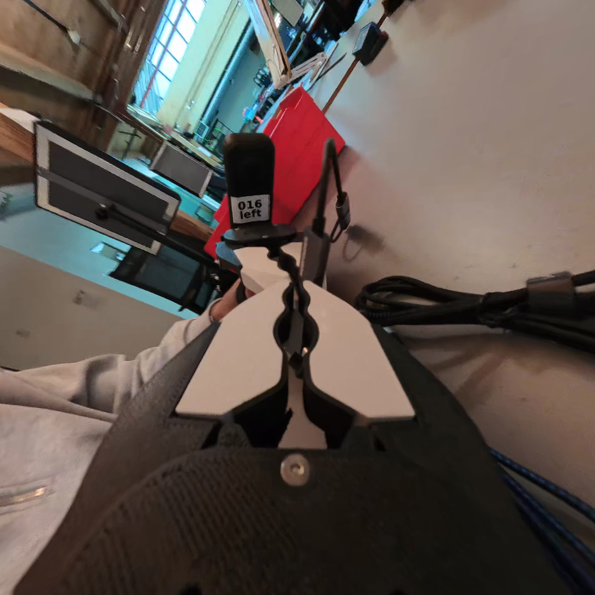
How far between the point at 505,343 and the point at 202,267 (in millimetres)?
1611

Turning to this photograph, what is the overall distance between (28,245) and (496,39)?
479.1 centimetres

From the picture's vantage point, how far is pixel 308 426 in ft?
0.640

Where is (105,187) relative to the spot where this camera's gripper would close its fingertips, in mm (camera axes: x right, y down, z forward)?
(-496, -277, 501)

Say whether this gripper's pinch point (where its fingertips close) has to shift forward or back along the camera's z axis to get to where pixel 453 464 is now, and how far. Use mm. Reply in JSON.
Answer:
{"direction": "back", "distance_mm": 90}

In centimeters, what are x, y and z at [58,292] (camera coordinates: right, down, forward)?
(-317.4, -7.2, 330.9)

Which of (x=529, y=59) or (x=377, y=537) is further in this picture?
(x=529, y=59)

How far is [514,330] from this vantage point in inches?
4.60

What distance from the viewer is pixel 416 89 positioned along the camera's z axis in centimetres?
29.7

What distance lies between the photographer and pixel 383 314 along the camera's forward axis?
16.0 centimetres

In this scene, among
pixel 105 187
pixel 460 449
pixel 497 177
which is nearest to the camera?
pixel 460 449

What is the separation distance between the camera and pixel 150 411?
6.5cm

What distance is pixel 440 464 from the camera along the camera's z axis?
0.181 feet

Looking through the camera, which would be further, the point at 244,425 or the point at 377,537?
the point at 244,425

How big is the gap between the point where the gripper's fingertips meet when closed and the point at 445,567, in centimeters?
12.0

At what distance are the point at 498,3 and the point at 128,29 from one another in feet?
21.253

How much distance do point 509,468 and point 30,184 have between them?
5893mm

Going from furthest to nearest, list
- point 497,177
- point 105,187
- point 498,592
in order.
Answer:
point 105,187 > point 497,177 > point 498,592

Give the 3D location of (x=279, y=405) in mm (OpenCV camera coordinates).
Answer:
(-5, 31, 73)

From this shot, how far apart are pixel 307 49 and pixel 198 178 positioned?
3.024 metres

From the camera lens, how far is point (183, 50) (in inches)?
193.62

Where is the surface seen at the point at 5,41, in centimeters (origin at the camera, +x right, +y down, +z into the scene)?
(-327.5, -286.2, 279.6)

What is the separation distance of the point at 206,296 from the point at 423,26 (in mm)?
1413

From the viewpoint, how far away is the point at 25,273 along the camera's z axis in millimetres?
3159

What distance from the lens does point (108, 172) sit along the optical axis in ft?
2.037

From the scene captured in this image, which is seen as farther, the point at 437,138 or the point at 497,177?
the point at 437,138

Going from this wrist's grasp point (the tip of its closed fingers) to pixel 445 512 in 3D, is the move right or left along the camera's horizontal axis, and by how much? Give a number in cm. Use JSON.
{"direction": "right", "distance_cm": 2.7}
